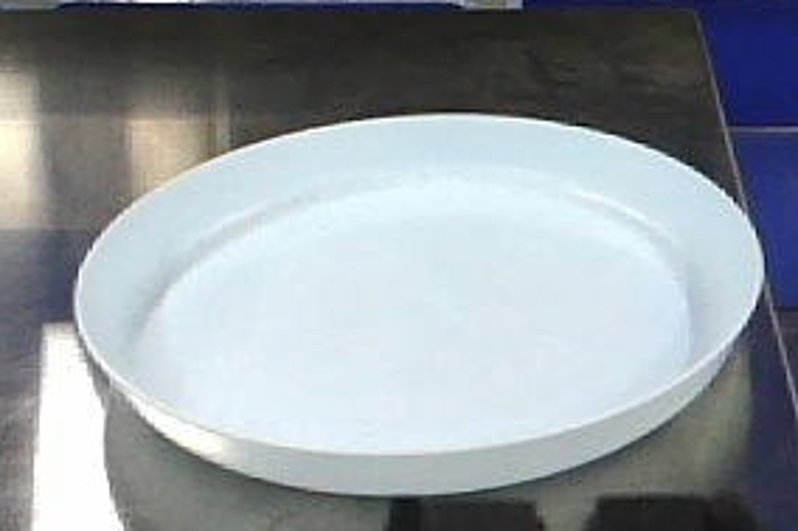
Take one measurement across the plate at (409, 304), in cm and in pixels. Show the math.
True size ~ 17.8 cm
Endpoints: (77, 304), (754, 304)
Size in the image = 754 - 77 = 677 px
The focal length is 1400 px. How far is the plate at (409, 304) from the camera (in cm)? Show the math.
Distance from the camera = focal length * true size / size in the image = 1400 * 17.8 / 677 = 36.8 cm
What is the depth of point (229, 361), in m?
0.375
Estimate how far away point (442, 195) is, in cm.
45.8
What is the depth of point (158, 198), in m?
0.420
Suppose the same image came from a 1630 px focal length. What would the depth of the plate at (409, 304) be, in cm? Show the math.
Distance from the camera = focal length * true size / size in the image = 1630 * 17.8 / 677 = 42.9 cm
